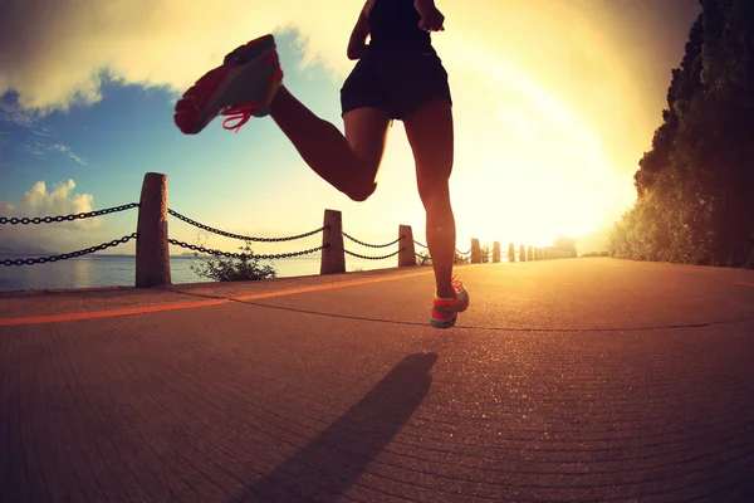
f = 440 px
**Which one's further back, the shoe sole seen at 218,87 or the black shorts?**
black shorts

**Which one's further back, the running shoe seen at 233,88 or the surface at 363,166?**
surface at 363,166

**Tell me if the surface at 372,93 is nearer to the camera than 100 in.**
Yes

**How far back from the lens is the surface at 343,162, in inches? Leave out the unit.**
43.6

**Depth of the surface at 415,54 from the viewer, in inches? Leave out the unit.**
49.4

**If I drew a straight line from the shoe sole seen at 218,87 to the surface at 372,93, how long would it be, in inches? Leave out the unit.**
17.3

